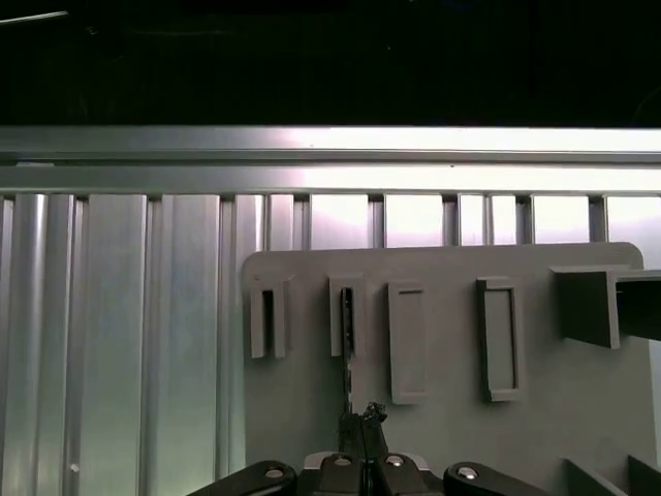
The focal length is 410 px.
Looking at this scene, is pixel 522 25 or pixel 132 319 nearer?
pixel 132 319

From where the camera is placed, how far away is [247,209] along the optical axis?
217 mm

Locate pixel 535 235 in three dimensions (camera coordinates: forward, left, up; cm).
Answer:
(21.7, -11.0, 1.0)

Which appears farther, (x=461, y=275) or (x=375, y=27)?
(x=375, y=27)

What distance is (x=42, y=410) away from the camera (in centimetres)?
21.2

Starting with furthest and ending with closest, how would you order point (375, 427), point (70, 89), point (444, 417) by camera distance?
point (70, 89), point (444, 417), point (375, 427)

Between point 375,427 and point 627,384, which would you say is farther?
point 627,384

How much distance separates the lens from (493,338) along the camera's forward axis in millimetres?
199

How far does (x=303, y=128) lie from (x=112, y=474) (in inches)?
8.14

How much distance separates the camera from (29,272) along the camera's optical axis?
0.21 metres

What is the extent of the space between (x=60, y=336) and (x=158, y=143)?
114 mm

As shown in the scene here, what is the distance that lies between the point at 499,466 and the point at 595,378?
67 mm

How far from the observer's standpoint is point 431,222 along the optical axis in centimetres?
21.7

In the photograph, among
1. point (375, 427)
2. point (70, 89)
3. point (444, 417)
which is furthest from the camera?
point (70, 89)

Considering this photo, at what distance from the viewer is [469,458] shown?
206 mm

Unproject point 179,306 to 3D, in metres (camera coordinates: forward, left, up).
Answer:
(0.214, 0.078, -0.028)

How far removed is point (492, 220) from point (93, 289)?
0.705 feet

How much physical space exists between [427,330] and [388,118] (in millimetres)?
860

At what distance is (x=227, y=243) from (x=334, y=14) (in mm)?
979

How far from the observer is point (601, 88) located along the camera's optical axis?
1006 mm

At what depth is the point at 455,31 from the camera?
39.81 inches

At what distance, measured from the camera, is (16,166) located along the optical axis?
0.22m

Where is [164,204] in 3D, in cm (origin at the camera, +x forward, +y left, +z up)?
(21.7, 8.7, 2.6)
